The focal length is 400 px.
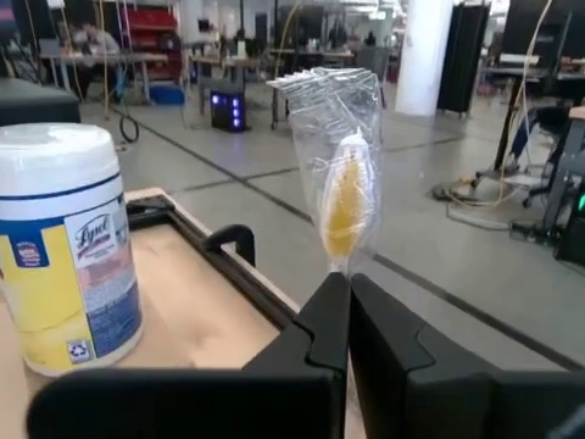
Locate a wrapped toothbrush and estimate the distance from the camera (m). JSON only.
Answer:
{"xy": [339, 200], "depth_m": 0.112}

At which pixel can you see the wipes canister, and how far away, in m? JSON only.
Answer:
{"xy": [51, 244], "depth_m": 0.314}

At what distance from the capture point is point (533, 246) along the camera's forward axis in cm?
249.5

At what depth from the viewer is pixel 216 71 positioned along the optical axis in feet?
19.277

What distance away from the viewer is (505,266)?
2.265m

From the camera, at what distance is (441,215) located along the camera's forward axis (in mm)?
2901

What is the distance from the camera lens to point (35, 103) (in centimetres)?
96.9

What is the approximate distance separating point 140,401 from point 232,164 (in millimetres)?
3944

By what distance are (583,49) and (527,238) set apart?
1.405m

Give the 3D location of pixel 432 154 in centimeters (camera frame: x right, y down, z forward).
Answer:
(158.2, -73.8, 442.0)

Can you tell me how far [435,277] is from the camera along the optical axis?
214.1cm

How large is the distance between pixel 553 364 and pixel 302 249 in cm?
136.6

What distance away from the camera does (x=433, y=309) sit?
1890mm

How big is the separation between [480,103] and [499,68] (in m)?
3.475

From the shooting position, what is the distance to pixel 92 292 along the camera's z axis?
346 millimetres

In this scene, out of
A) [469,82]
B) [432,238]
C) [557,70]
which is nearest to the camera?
[432,238]

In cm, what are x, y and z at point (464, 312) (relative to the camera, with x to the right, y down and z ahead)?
(82.9, 44.8, 186.4)

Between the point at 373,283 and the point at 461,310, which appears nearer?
the point at 373,283

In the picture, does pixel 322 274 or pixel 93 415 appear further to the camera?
pixel 322 274
